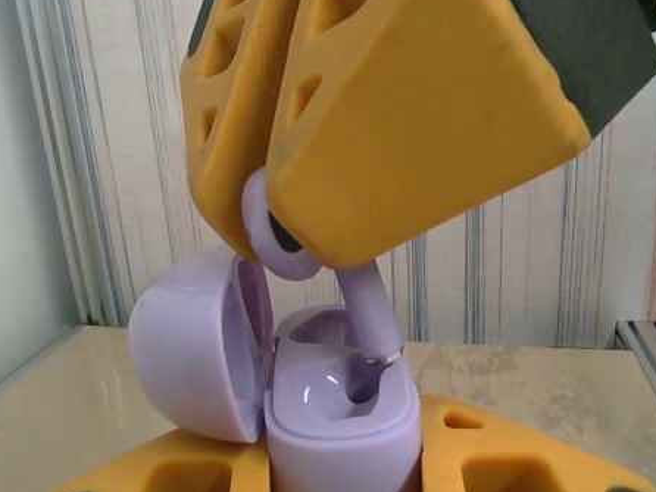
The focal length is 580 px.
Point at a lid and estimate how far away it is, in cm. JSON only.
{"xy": [191, 349], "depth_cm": 6.8}
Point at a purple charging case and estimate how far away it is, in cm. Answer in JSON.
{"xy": [331, 452], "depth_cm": 6.7}
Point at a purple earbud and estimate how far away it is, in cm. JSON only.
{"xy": [371, 313], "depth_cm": 7.9}
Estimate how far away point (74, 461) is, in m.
0.535
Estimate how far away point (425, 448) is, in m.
0.073
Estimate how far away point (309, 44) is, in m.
0.071
